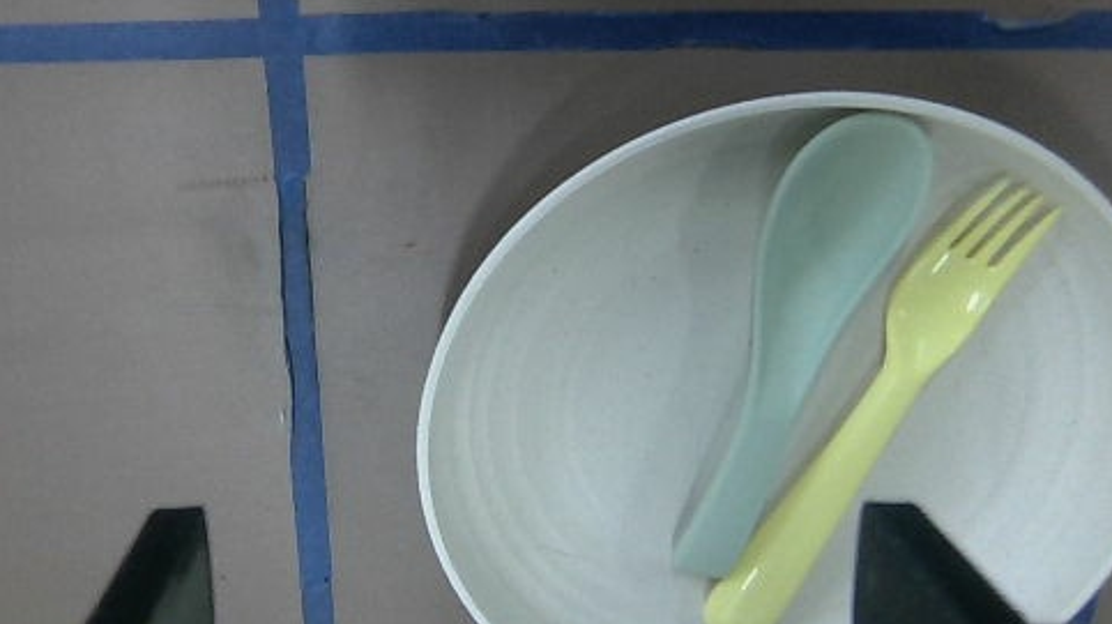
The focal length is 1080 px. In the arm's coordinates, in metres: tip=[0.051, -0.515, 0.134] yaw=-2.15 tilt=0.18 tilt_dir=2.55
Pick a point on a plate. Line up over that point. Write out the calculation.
Plate: at (581, 397)
Spot straight below the gripper: (510, 257)
Error right in the image ≈ 0.020 m
Error up in the image ≈ -0.051 m
Image right, in the arm's axes = (cos(yaw), sin(yaw)) = (cos(-2.15), sin(-2.15)) = (-0.547, -0.837)
Image up, in the arm's axes = (-sin(yaw), cos(yaw)) = (0.837, -0.547)
Move = error right * image right + error up * image up = 0.020 * (-0.547, -0.837) + (-0.051) * (0.837, -0.547) = (-0.054, 0.011) m
Goal = tip + move = (0.051, -0.515) + (-0.054, 0.011) = (-0.003, -0.504) m
Length of the move = sqrt((-0.054)^2 + 0.011^2) = 0.055 m
Lined up already (within 0.02 m)? 0.055 >= 0.02, so no
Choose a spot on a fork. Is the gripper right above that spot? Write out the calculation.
Fork: at (938, 300)
Spot straight below the gripper: (510, 257)
Error right in the image ≈ 0.112 m
Error up in the image ≈ -0.019 m
Image right, in the arm's axes = (cos(yaw), sin(yaw)) = (cos(-2.15), sin(-2.15)) = (-0.547, -0.837)
Image up, in the arm's axes = (-sin(yaw), cos(yaw)) = (0.837, -0.547)
Move = error right * image right + error up * image up = 0.112 * (-0.547, -0.837) + (-0.019) * (0.837, -0.547) = (-0.077, -0.083) m
Goal = tip + move = (0.051, -0.515) + (-0.077, -0.083) = (-0.026, -0.598) m
Length of the move = sqrt((-0.077)^2 + (-0.083)^2) = 0.113 m
Lined up (within 0.02 m)? 0.113 >= 0.02, so no
